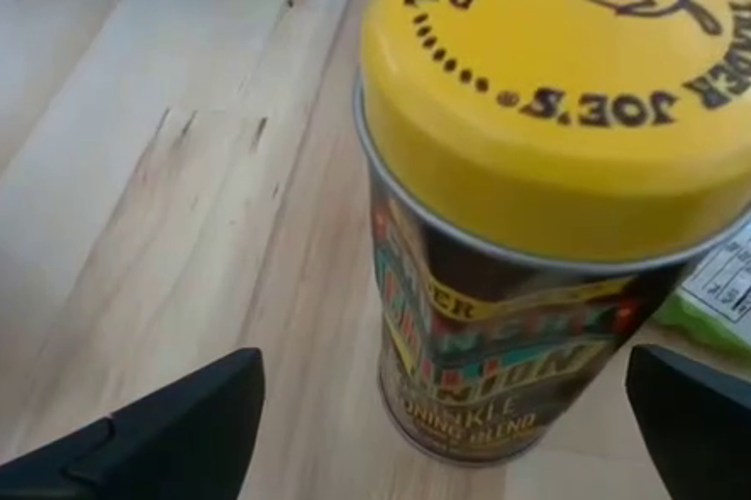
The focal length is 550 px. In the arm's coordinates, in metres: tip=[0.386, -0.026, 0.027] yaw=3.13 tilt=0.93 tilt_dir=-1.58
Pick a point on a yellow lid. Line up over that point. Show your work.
Yellow lid: pixel (572, 187)
Where the gripper would land: (456, 372)
Error right in the image ≈ 0.004 m
Error up in the image ≈ -0.011 m (measured in the arm's xy plane; from this camera angle, the point appears above the landing spot)
Image right, in the arm's axes = (cos(yaw), sin(yaw)) = (cos(3.13), sin(3.13)) = (-1.000, 0.012)
Image up, in the arm's axes = (-sin(yaw), cos(yaw)) = (-0.012, -1.000)
Move = error right × image right + error up × image up = 0.004 × (-1.000, 0.012) + (-0.011) × (-0.012, -1.000) = (-0.004, 0.011) m
Goal = tip + move = (0.386, -0.026) + (-0.004, 0.011) = (0.382, -0.015) m
Length of the move = √((-0.004)² + 0.011²) = 0.012 m
Already lined up (within 0.02 m)? 0.012 < 0.02, so yes
